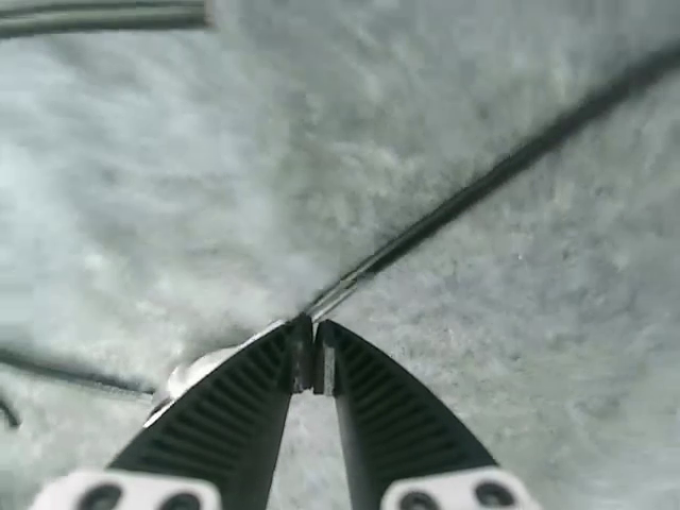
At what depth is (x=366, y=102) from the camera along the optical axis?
0.376 ft

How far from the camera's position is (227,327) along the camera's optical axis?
0.489 ft

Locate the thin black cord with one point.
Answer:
[478,184]

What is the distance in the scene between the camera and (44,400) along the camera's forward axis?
0.560 feet

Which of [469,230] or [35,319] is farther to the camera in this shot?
[35,319]

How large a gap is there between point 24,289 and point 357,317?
0.102 metres

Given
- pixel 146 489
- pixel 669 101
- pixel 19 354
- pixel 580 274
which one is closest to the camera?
pixel 146 489

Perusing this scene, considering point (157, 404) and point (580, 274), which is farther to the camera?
point (157, 404)

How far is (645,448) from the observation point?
0.547 feet

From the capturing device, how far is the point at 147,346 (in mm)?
155

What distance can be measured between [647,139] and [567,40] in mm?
32

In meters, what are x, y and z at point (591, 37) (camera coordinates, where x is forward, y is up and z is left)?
(0.105, 0.046, -0.055)

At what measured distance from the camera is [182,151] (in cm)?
12.3

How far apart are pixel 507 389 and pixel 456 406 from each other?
0.017m

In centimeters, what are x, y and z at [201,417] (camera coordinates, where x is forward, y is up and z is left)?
(9.1, -3.1, 2.5)

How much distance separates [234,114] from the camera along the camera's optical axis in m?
0.118

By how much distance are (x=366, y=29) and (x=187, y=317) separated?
9.6 cm

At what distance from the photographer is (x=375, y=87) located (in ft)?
0.371
